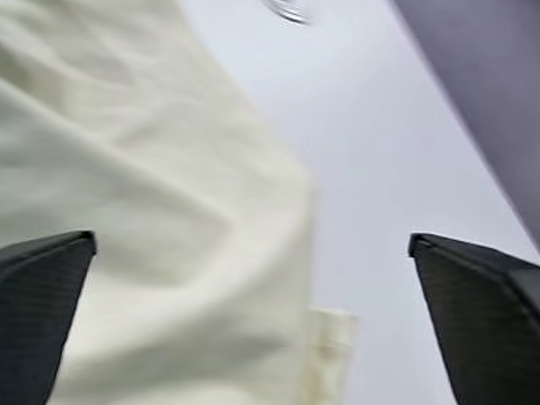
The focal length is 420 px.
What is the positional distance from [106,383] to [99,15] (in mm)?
191

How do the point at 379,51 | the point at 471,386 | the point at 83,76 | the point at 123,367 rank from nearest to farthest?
the point at 471,386, the point at 123,367, the point at 83,76, the point at 379,51

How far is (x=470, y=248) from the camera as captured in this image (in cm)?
8.7

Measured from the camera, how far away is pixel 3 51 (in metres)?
0.193

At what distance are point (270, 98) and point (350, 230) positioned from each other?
0.102 metres

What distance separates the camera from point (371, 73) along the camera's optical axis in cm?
35.7

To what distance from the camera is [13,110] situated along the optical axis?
18.1 centimetres

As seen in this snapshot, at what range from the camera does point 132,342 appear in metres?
0.173

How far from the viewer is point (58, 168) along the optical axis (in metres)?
0.181

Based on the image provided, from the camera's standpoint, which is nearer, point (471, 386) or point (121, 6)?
point (471, 386)

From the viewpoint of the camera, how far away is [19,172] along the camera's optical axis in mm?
169

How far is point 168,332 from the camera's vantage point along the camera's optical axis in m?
0.183

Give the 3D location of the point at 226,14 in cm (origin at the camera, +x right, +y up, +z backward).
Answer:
(-3.0, 12.9, -29.0)

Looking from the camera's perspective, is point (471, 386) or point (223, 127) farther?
point (223, 127)

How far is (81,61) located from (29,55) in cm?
2.4

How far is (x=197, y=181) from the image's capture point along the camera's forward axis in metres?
0.221

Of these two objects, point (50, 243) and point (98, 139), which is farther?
point (98, 139)

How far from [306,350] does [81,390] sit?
0.110 meters

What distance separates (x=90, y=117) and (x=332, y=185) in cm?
15.3

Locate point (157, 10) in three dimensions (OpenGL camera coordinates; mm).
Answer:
(-69, 117, -258)

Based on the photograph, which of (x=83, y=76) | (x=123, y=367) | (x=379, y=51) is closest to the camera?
(x=123, y=367)

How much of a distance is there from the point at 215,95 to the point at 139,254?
11.4 centimetres

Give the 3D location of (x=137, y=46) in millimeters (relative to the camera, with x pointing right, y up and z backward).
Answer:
(-75, 88, -238)
